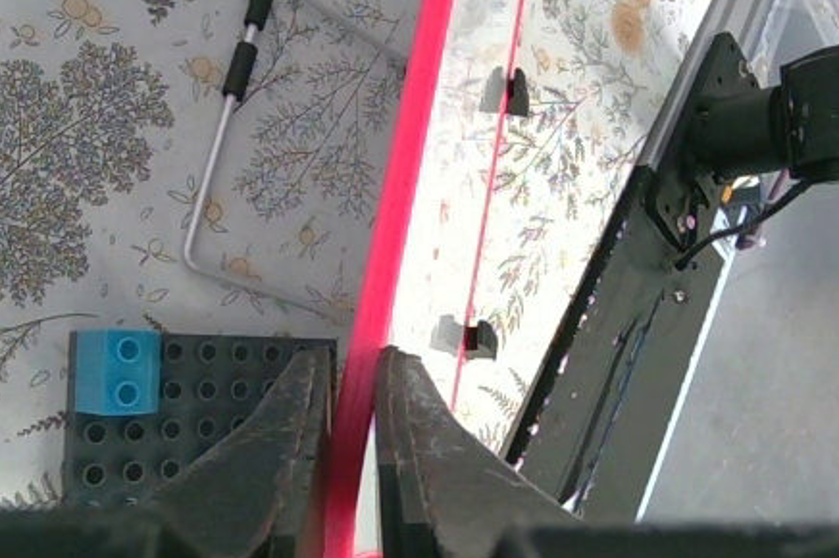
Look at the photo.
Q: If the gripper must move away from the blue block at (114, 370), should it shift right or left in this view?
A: right
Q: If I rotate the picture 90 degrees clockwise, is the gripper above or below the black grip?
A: below
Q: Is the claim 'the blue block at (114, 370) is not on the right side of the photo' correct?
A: yes
